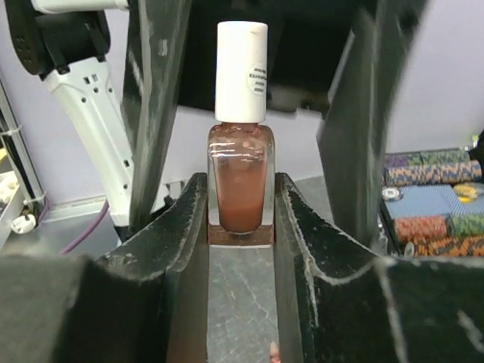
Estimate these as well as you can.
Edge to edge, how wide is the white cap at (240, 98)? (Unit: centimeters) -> About 1.5 cm.
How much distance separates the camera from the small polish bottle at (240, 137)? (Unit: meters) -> About 0.123 m.
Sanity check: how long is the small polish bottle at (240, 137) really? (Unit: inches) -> About 2.5 in, I think.
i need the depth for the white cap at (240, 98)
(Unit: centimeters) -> The depth is 12.7 cm.
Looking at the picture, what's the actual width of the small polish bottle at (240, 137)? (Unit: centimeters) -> I'd say 1.7 cm.
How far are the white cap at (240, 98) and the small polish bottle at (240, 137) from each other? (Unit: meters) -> It comes to 0.013 m.
